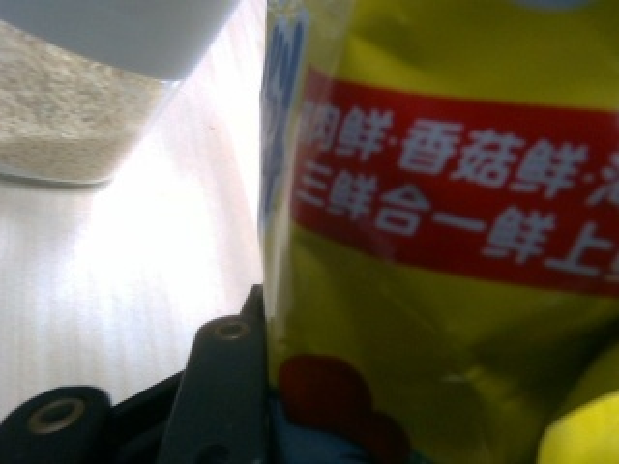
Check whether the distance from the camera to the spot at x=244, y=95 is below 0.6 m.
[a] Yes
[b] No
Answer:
a
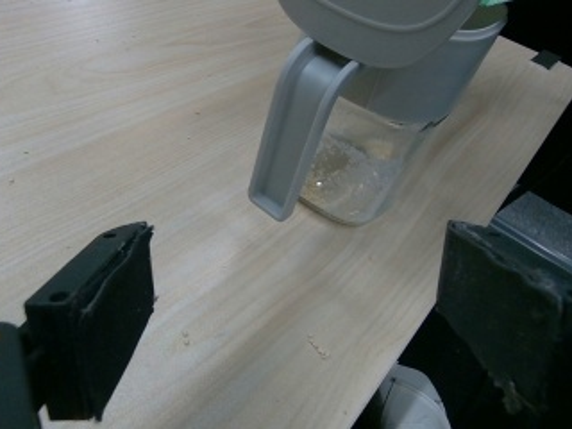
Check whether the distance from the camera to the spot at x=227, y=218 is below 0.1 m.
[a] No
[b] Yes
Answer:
a
